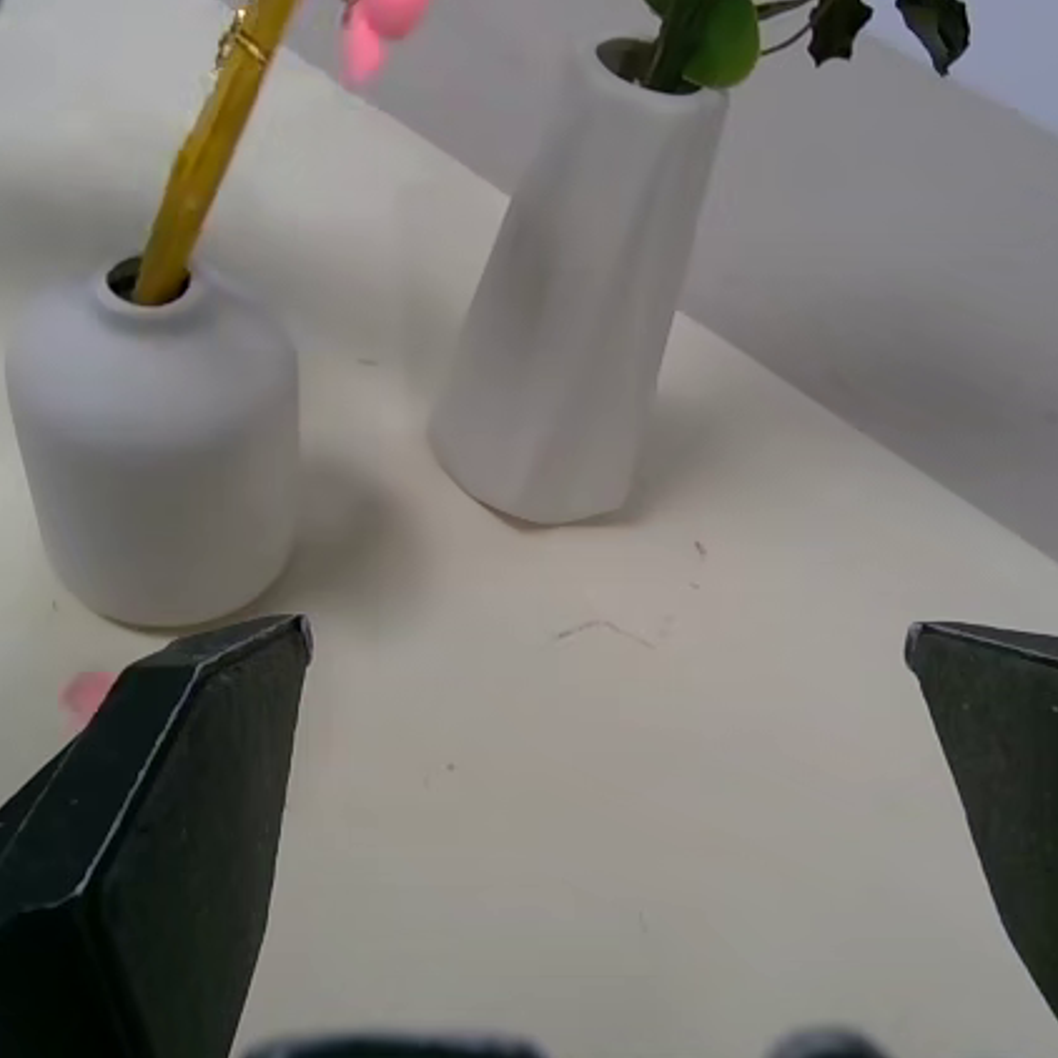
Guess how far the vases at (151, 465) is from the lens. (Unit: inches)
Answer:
That's 9.2 in.
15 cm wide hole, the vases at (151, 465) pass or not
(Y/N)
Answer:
Y.
